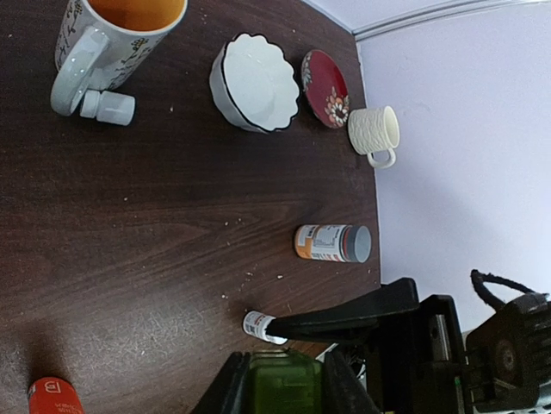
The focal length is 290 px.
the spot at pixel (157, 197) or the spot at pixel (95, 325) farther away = spot at pixel (157, 197)
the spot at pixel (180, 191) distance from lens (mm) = 305
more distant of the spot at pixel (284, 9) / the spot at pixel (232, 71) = spot at pixel (284, 9)
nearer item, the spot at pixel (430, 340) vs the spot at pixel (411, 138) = spot at pixel (430, 340)
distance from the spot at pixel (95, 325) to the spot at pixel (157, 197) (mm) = 146
